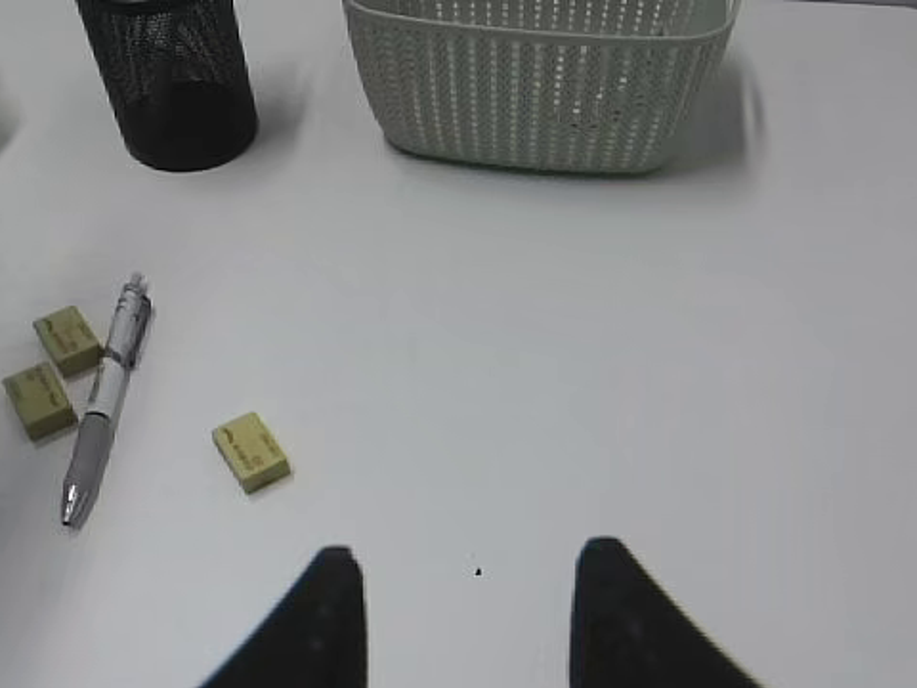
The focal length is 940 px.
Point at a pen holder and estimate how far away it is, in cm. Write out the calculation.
Location: (169, 79)
Edge pixels: (108, 92), (246, 62)
Span in pixels = sqrt((246 - 108)^2 + (92 - 62)^2) = 141 px
Physical span: about 7.3 cm
Distance from the camera = focal length * physical span / span in pixels = 940 * 7.3 / 141 = 48.7 cm
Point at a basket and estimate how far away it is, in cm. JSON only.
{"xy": [535, 86], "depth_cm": 46.4}
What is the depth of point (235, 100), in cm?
50.9
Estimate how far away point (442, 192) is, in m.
0.51
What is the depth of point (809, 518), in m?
0.39
